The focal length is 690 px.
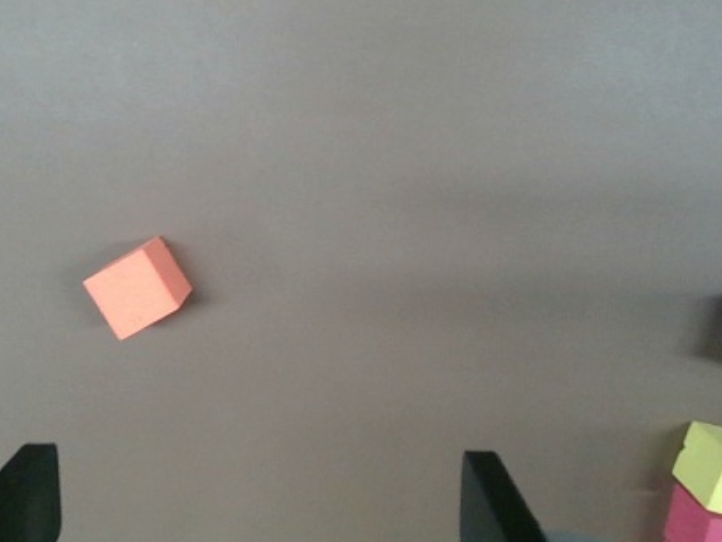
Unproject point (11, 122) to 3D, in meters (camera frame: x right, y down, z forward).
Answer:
(-0.314, -0.133, 0.582)

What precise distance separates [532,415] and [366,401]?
162 millimetres

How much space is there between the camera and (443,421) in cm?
68.3

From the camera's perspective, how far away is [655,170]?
64.0cm

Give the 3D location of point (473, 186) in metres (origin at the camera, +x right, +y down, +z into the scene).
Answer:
(0.102, -0.078, 0.630)

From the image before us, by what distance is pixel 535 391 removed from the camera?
0.683 metres

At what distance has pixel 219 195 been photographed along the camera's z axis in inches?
24.13

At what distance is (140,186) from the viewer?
605 millimetres

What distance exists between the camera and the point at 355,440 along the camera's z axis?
68.1 centimetres

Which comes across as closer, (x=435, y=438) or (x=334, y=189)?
(x=334, y=189)

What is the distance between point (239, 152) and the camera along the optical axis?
605mm

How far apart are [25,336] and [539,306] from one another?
19.18 inches

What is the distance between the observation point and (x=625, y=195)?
643 millimetres

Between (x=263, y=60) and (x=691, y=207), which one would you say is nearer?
(x=263, y=60)

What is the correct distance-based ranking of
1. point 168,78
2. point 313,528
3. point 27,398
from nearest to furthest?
point 168,78, point 27,398, point 313,528

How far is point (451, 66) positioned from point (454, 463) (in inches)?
15.00

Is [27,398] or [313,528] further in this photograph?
[313,528]

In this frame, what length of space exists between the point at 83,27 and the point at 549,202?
0.446m

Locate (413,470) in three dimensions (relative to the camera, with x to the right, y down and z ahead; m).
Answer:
(0.051, 0.196, 0.693)

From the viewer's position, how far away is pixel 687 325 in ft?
2.228

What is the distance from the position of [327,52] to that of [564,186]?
0.247m

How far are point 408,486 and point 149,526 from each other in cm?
26.3

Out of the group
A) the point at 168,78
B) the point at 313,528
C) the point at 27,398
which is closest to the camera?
the point at 168,78
